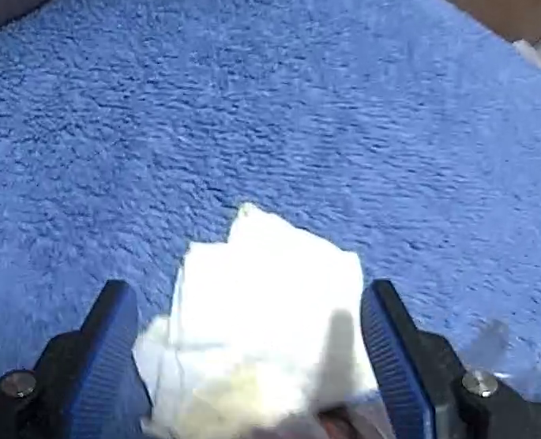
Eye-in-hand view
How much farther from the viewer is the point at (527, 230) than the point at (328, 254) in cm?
4.9 cm

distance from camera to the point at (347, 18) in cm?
20.5 cm

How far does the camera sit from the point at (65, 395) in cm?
7.5 cm

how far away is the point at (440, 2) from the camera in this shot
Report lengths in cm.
24.4 cm

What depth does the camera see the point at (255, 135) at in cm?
16.4 cm

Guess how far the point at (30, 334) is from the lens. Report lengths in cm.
11.6 cm

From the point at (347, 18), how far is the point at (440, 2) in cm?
7.9 cm

